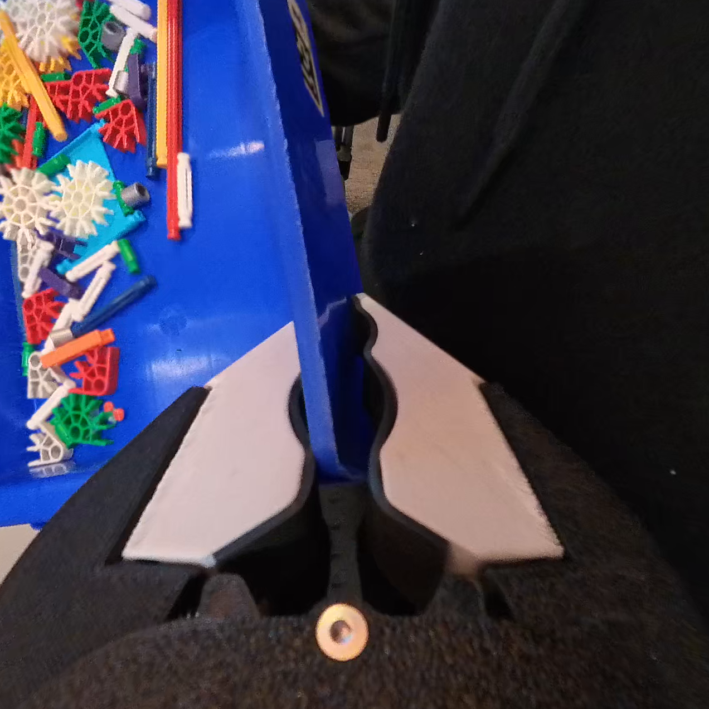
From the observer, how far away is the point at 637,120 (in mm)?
127

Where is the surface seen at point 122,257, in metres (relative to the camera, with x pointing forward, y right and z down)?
(0.202, -0.105, -0.045)

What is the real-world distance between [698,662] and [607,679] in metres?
0.014

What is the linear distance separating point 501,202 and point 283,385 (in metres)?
0.128

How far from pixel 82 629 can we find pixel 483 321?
18.0cm

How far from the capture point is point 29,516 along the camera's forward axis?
0.526ft

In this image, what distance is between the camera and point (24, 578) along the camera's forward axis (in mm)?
61

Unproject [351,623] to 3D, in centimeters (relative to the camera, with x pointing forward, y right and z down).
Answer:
(5.3, 0.0, 3.1)

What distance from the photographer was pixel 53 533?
0.066 meters

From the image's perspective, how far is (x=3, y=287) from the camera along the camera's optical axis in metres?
0.218

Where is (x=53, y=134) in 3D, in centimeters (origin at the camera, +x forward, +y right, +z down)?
(21.1, -14.4, -10.6)

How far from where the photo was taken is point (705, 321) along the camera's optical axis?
0.128 m

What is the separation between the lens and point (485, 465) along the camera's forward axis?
0.254 feet

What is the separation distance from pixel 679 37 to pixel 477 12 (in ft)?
0.220

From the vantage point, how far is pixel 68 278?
0.689ft

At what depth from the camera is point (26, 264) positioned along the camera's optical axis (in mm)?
216
